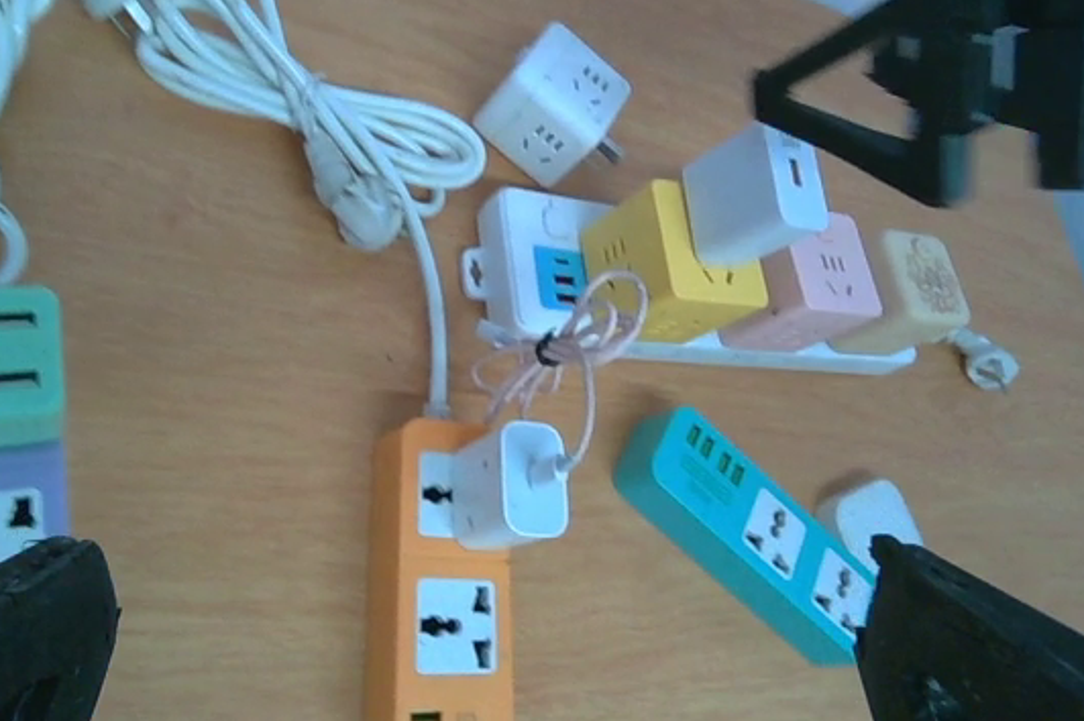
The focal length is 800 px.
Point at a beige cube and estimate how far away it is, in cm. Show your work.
Location: (924, 304)
Edge pixels: (899, 231), (899, 351)
Size in the image = 351 − 231 = 120 px
True size ≈ 6.9 cm
Distance = focal length × true size ÷ size in the image = 800 × 6.9 ÷ 120 = 46.0 cm
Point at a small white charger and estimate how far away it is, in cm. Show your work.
Location: (512, 473)
Edge pixels: (511, 422), (511, 544)
Size in the image = 544 − 422 = 122 px
True size ≈ 4.4 cm
Distance = focal length × true size ÷ size in the image = 800 × 4.4 ÷ 122 = 28.9 cm
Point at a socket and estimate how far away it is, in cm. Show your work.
Location: (689, 481)
Edge pixels: (715, 577), (787, 496)
Size in the image = √((787 − 715)² + (577 − 496)²) = 108 px
True size ≈ 5.6 cm
Distance = focal length × true size ÷ size in the image = 800 × 5.6 ÷ 108 = 41.5 cm
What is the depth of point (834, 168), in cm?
60.3
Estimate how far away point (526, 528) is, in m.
0.28
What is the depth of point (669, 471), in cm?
38.0
